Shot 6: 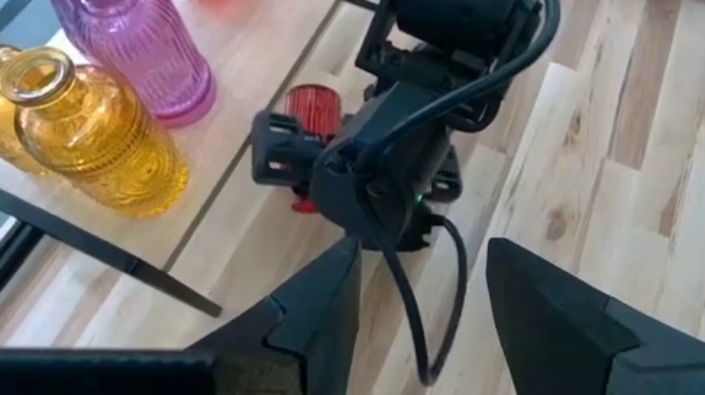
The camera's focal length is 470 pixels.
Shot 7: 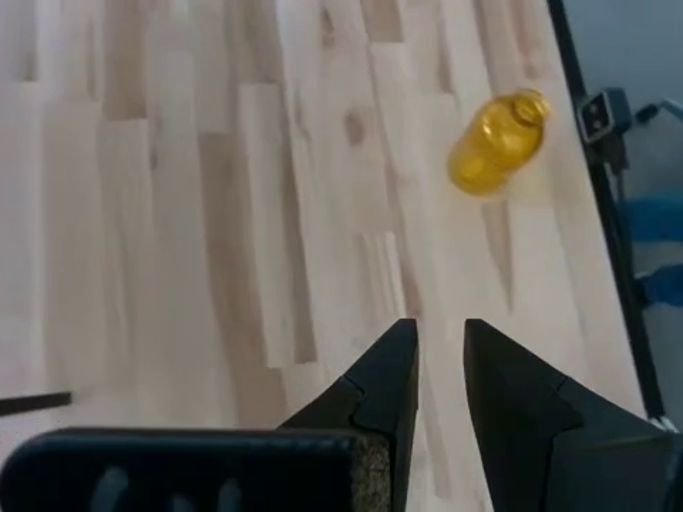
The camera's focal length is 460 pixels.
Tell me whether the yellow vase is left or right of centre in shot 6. Left.
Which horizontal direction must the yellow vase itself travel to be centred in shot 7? Left.
